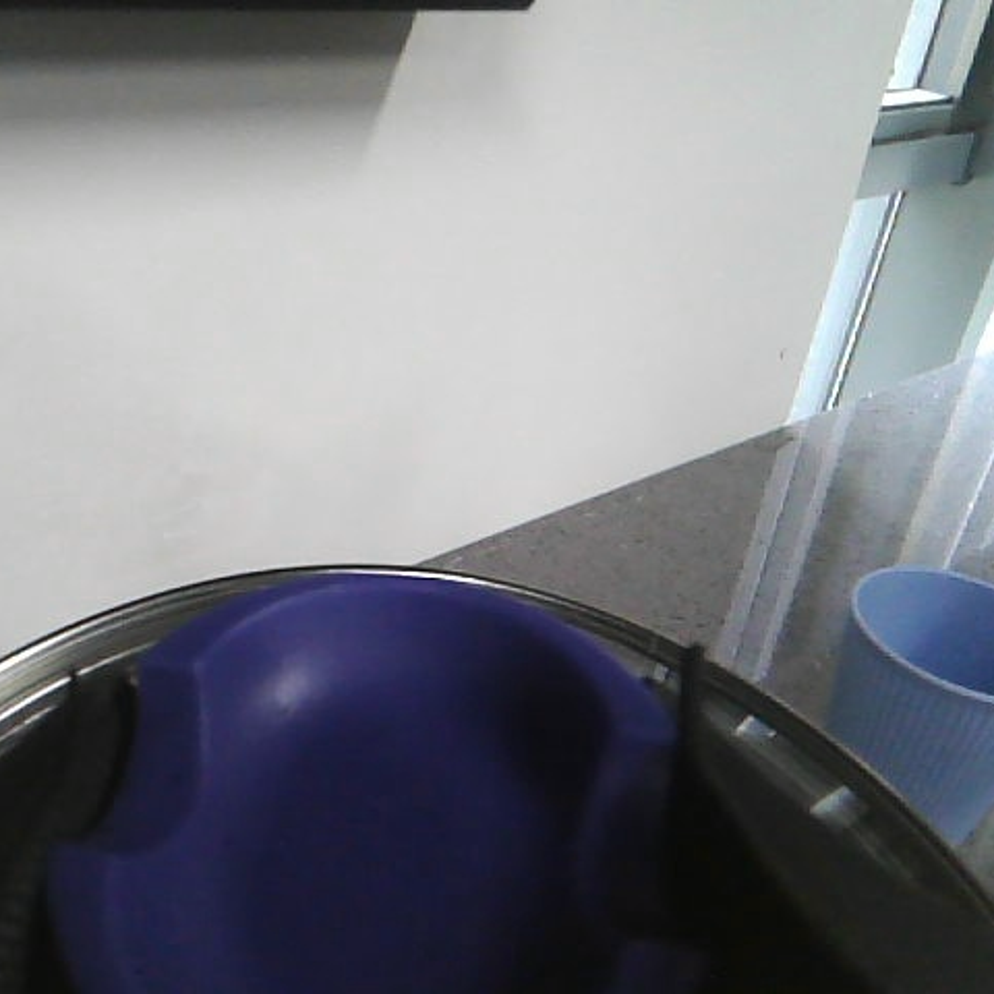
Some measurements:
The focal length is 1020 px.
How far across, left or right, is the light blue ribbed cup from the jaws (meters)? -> right 0.206
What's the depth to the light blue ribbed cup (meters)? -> 0.360
